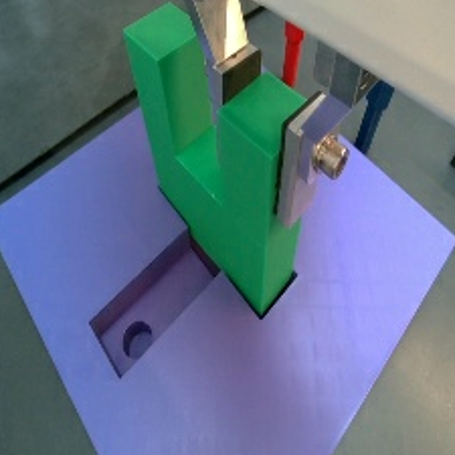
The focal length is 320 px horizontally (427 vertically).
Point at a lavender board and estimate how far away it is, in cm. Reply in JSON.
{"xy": [227, 401], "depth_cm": 16.9}
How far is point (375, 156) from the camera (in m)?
0.320
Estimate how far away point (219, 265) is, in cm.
20.7
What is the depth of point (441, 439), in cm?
21.4
